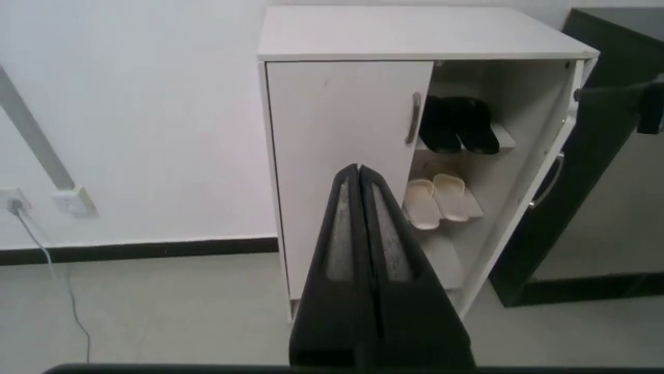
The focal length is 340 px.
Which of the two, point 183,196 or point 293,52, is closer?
point 293,52

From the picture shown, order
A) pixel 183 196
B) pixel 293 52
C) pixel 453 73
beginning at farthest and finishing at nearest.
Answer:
pixel 183 196
pixel 453 73
pixel 293 52

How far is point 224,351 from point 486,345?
784 millimetres

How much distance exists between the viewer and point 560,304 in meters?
1.129

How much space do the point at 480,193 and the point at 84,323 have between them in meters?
1.222

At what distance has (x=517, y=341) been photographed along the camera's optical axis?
3.432 ft

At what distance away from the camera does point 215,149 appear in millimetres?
929

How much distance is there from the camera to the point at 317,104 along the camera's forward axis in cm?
54.3

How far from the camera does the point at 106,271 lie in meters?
1.147

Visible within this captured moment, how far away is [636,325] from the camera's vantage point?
3.583ft

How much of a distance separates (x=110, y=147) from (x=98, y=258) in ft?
1.578

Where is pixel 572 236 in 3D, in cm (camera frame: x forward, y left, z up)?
(87.8, -63.0, -11.5)

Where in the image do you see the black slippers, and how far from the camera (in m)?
(463, 123), 0.776 m

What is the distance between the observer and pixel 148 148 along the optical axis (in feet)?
2.991

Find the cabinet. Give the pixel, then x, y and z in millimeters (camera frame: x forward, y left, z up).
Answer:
[416,30], at (594, -152, 281)

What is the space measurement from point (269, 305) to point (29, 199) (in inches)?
30.25

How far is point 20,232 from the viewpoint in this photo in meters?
1.072

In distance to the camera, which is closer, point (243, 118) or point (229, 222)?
point (243, 118)

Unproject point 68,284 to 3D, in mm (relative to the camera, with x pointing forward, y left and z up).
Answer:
(1116, 856, -303)
